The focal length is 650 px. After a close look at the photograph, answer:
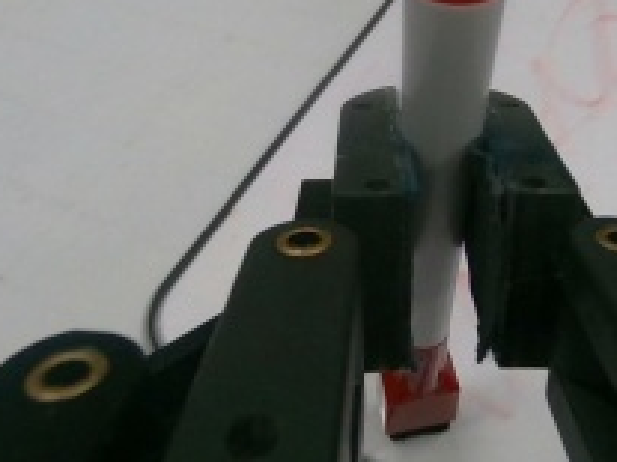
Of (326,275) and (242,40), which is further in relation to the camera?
(242,40)

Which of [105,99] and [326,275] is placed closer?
[326,275]

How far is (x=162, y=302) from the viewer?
0.620 ft

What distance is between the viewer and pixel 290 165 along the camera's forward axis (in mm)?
208

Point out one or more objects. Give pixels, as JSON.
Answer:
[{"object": "red-capped marker", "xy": [448, 114]}]

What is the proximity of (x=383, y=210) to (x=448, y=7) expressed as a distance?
0.082 ft

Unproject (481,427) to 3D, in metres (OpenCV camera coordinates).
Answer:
(0.040, 0.046, 0.149)

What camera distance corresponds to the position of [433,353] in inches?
4.72

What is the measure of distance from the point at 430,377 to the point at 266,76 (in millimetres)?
146

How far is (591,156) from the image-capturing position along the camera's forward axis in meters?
0.185

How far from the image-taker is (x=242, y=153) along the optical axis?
0.719 feet

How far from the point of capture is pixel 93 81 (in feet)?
0.844

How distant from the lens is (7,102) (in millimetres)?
260

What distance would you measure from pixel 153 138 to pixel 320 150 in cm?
6.2

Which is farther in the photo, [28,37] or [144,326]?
[28,37]

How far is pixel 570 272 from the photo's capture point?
0.235 feet

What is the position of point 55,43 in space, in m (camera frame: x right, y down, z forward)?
(-0.103, -0.077, 0.276)

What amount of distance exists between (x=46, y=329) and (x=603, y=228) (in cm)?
16.6
